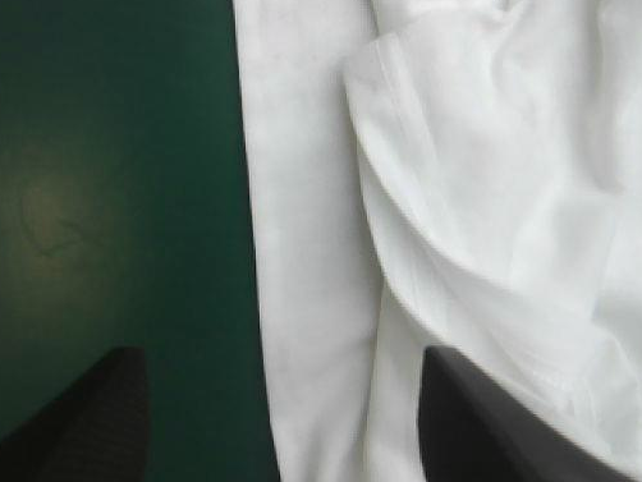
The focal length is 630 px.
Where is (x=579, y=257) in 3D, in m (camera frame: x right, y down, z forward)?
(0.085, 0.005, 0.215)

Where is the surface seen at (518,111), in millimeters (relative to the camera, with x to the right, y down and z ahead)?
(64, -42, 209)

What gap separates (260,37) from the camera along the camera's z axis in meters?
0.209

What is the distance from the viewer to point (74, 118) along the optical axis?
0.699ft

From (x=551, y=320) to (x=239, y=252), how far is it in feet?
0.352

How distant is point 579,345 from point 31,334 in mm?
191

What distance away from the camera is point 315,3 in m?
0.208

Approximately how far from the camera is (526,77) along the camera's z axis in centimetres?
20.9

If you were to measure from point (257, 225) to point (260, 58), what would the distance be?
0.057 m

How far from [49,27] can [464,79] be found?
0.138 metres

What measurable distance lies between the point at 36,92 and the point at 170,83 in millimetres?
46

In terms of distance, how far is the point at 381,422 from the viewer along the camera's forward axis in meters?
0.223

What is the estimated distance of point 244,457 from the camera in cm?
23.9

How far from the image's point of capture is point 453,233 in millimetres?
205

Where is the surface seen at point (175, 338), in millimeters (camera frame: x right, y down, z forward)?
(-53, 36, 229)

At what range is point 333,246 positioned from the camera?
22.3 cm

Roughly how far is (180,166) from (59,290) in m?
0.064

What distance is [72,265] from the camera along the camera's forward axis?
8.78 inches
